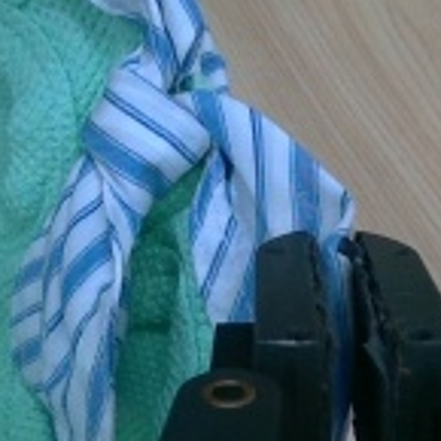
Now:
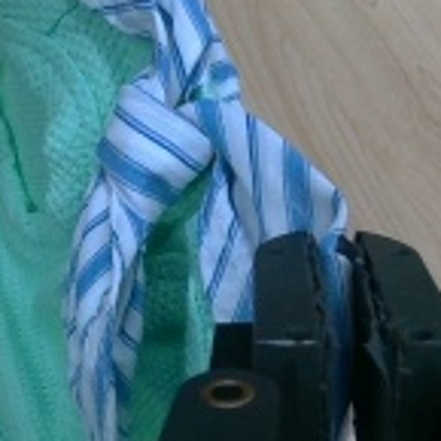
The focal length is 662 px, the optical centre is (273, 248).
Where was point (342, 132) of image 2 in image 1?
[408, 44]
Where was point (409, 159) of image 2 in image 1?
out of view
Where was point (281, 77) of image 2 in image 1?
out of view
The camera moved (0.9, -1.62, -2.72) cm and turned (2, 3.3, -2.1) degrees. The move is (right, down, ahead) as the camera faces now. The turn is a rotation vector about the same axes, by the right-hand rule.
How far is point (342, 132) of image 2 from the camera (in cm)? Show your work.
Match in image 1: (408, 44)
Lens distortion: small
Without the rotation = (408, 44) rotated by (-2, -3.3, 2.1) degrees = (374, 75)
Parallax in y = 75 - 132 = -57 px
Pixels from centre = 75 - 248 = -173 px
Depth = (focal length × move down - pixels from centre × move ahead) / parallax = (662 × (-1.62) - (-173) × (-2.72)) / (-57) = (-1072.44 - 470.56) / (-57) = -1543 / (-57) = 27.1 cm
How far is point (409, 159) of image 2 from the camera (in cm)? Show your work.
Match in image 1: out of view, so can't triangulate
Depth ≈ 26.8 cm
